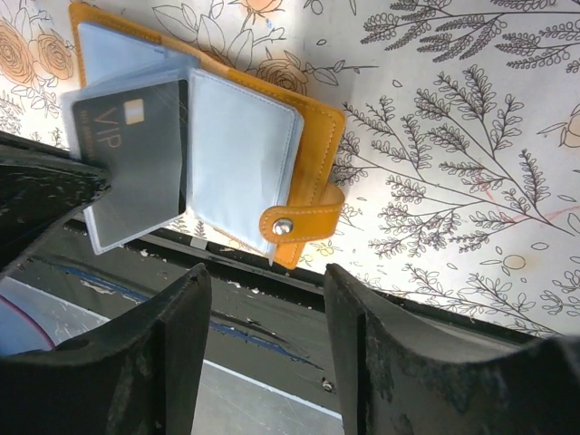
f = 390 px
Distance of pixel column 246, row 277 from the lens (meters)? About 0.280 m.
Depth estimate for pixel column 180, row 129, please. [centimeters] 19.2 cm from the camera.
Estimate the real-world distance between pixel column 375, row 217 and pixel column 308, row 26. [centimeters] It comes to 9.8 cm.
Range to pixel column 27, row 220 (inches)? Around 5.8 in.
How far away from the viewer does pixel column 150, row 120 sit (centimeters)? I'd say 17.6 cm.
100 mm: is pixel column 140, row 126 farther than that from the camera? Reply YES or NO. YES
